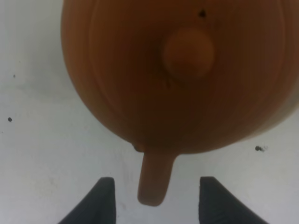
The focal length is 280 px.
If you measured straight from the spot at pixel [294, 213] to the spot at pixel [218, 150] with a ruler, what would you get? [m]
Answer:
0.057
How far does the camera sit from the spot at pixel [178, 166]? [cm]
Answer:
16.9
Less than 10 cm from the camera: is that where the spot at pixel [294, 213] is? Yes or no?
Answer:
no
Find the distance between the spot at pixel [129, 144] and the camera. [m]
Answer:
0.169
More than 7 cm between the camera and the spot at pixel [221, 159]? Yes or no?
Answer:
yes
